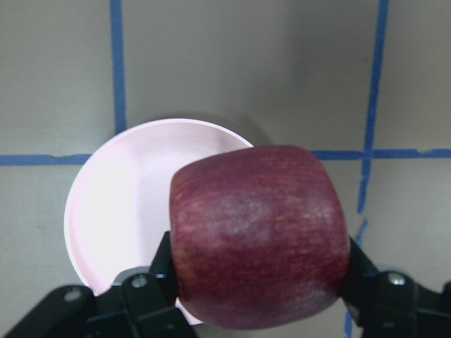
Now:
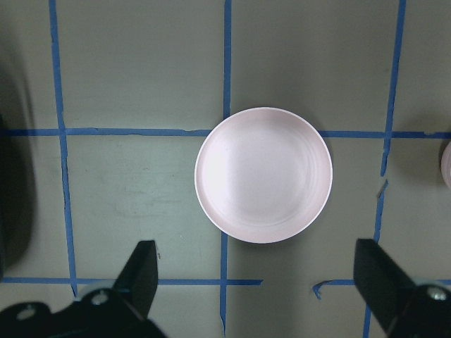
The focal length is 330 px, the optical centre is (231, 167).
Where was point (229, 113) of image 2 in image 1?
[125, 126]
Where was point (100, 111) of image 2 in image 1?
out of view
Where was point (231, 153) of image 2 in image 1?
[132, 190]
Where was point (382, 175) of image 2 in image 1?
[359, 212]
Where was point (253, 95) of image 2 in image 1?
[162, 98]
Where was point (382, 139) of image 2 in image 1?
[359, 162]
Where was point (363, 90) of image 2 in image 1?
[330, 89]
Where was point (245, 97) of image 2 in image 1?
[150, 102]
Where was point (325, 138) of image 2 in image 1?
hidden
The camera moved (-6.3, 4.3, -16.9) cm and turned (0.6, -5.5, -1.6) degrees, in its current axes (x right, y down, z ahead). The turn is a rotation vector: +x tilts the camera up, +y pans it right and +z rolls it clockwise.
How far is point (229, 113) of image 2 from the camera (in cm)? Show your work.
Same point in image 1: (125, 126)
Lens distortion: small
Without the rotation = (125, 126) rotated by (-0.6, 5.5, 1.6) degrees = (160, 128)
Shift in x = 160 - 229 = -69 px
Pixels from centre = 160 - 231 = -71 px
Depth = (focal length × move right - pixels from centre × move ahead) / shift = (330 × (-6.3) - (-71) × (-16.9)) / (-69) = (-2079 - 1199.9) / (-69) = -3278.9 / (-69) = 47.5 cm
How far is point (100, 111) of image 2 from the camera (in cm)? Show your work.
Same point in image 1: out of view, so can't triangulate
Depth by eye ≈ 47.3 cm
